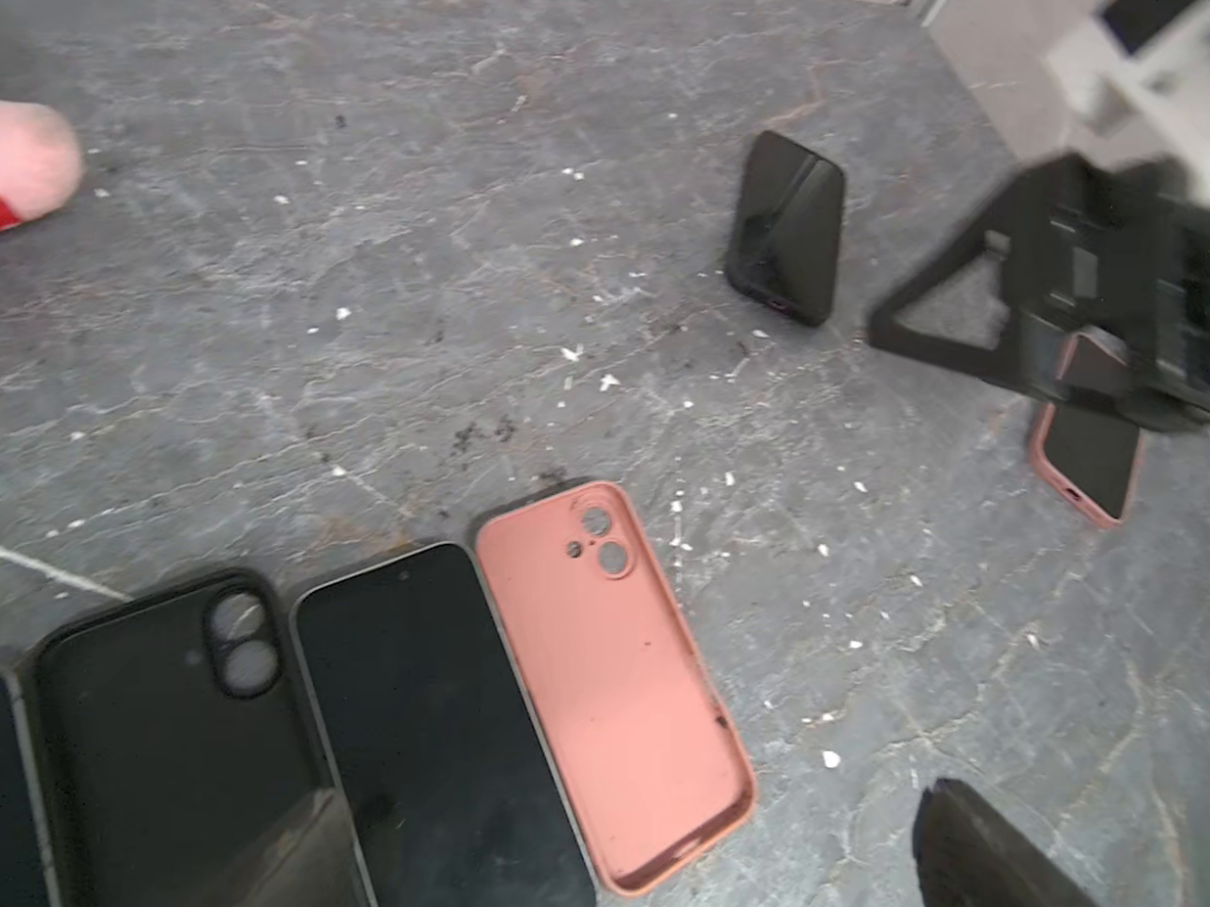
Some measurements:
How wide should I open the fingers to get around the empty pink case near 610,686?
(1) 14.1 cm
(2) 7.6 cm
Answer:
2
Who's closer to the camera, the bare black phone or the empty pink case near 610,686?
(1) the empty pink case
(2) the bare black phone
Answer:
2
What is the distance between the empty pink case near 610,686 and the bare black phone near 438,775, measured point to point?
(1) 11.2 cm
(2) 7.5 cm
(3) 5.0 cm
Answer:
2
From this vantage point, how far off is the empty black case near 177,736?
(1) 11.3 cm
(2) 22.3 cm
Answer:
2
